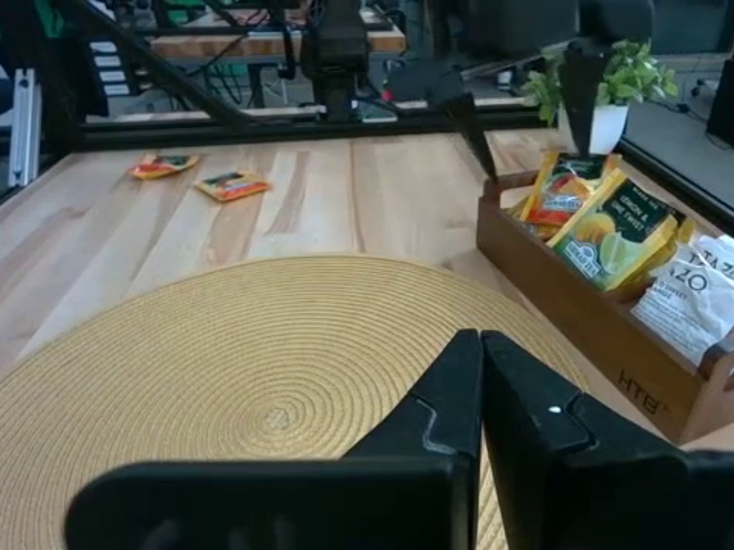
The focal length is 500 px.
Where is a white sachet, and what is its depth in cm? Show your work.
Position in the image: (693, 304)
Opposite edges: (654, 271), (729, 332)
Size in pixels = √((729 − 654)² + (332 − 271)²) = 97 px
Actual size ≈ 5.3 cm
Distance = focal length × actual size / size in pixels = 500 × 5.3 / 97 = 27.3 cm
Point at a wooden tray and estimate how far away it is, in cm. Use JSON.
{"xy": [693, 399], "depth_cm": 25.8}
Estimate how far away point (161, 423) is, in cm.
27.8
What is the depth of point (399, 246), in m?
0.453
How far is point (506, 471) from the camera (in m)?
0.081
